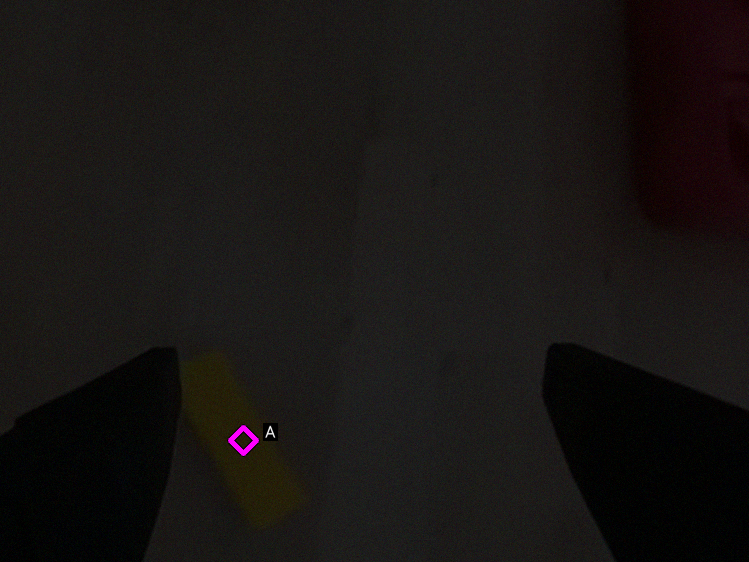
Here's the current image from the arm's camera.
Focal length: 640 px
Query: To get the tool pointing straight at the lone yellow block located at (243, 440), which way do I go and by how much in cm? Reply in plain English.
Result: Getting the TCP in line with the lone yellow block located at (243, 440) takes 3.5 centimeters to the left and 10.6 centimeters down.
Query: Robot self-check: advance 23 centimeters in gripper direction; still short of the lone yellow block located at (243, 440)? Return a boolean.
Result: false
